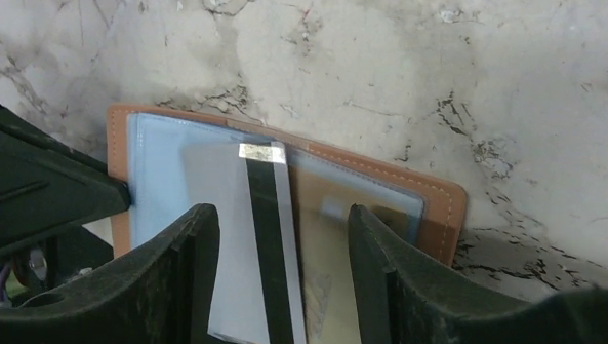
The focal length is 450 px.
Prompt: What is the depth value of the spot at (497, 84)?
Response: 12.3 centimeters

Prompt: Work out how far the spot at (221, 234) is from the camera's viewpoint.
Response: 18.5 centimeters

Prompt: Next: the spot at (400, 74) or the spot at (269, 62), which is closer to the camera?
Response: The spot at (400, 74)

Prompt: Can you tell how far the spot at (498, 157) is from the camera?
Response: 12.6 centimeters

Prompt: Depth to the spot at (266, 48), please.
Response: 17.2 centimeters

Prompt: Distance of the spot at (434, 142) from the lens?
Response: 13.7 centimeters

